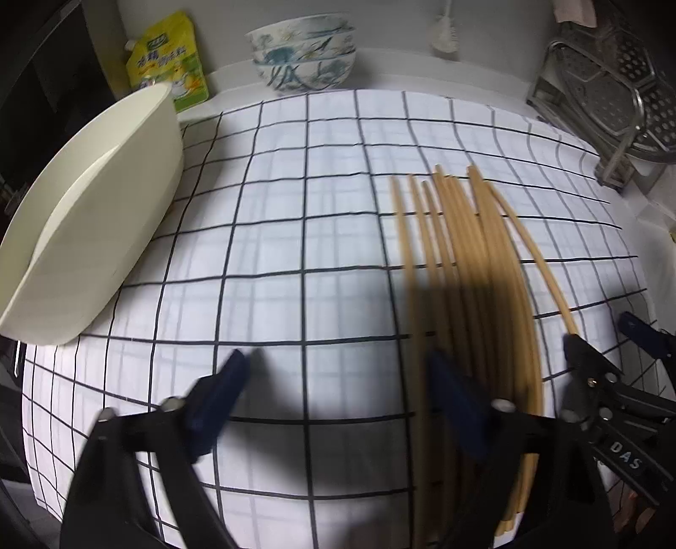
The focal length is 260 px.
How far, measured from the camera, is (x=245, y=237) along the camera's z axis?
154 mm

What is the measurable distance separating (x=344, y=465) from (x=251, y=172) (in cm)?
20.1

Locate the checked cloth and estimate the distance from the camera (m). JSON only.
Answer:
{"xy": [275, 236], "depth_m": 0.153}

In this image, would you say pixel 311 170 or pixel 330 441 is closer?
pixel 330 441

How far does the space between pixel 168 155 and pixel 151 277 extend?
89 millimetres

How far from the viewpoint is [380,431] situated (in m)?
0.104

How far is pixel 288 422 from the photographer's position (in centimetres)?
10.7

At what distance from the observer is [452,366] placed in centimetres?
9.3

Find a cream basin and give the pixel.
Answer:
[85, 228]

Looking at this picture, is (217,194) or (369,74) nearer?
(217,194)

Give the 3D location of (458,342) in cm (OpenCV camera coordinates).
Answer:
(6.2, 3.0, 12.0)

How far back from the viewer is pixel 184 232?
0.159m

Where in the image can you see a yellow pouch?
(167, 58)

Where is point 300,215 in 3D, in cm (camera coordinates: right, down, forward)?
(-2.4, -4.3, 16.0)

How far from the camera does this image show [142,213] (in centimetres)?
12.8

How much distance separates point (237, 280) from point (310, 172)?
0.096 meters

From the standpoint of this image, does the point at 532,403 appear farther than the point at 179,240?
No

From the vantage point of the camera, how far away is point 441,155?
18.7 cm

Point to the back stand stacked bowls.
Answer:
[302, 52]

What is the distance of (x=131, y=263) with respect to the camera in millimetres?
134

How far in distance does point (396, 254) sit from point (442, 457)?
113 millimetres
